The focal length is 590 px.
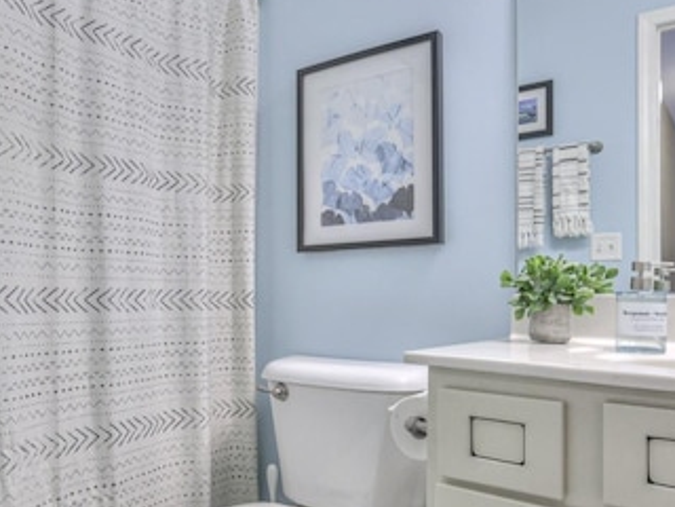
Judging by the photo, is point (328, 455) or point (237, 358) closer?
point (328, 455)

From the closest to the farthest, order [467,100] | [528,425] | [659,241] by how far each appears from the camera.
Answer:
1. [528,425]
2. [659,241]
3. [467,100]

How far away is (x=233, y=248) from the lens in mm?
1768

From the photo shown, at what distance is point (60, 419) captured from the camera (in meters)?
1.29

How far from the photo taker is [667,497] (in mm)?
836

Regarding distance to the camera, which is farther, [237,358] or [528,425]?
[237,358]

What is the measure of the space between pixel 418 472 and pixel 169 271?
0.82 m

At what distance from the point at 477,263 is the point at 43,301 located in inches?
40.6

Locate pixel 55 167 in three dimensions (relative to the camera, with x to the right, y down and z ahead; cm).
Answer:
(-65, -20, 132)

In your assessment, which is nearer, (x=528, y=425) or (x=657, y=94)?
(x=528, y=425)

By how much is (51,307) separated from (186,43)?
832mm

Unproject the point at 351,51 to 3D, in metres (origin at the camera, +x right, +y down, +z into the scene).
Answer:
(0.03, -0.56, 1.71)

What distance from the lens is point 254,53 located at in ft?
6.02

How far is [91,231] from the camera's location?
139 centimetres

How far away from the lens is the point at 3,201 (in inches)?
47.7

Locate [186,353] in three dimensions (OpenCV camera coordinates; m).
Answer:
(-0.42, 0.28, 1.60)

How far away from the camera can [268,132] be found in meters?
1.87

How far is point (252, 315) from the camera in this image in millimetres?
1777

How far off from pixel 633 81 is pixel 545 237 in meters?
0.37

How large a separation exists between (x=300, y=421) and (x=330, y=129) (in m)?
0.82

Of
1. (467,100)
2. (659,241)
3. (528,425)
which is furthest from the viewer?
(467,100)

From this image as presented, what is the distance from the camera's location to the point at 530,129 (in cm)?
145

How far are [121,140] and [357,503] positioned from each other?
1.08 metres
